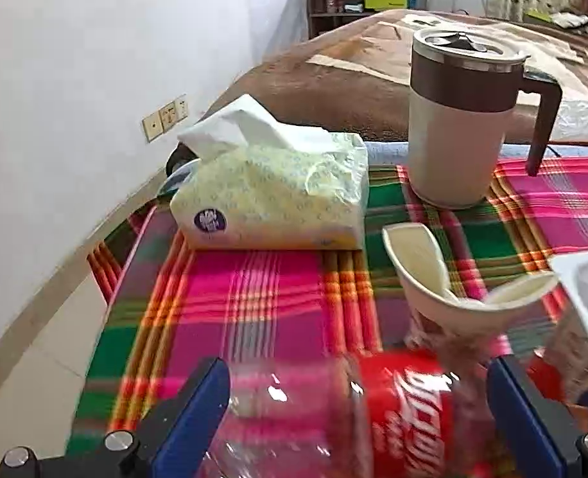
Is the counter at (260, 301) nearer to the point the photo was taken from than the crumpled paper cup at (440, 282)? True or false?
False
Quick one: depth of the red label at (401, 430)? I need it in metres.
0.120 m
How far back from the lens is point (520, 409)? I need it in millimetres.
77 mm
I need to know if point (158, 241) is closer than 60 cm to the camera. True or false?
True
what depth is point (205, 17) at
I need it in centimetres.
140.5 cm
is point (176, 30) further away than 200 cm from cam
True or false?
False
